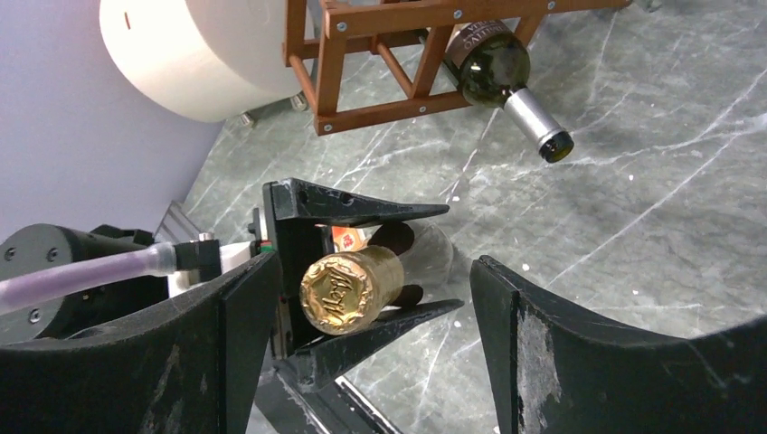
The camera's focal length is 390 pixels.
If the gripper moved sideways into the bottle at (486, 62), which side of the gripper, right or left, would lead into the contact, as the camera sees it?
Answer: Right
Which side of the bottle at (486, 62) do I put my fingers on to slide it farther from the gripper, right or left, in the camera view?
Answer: Left
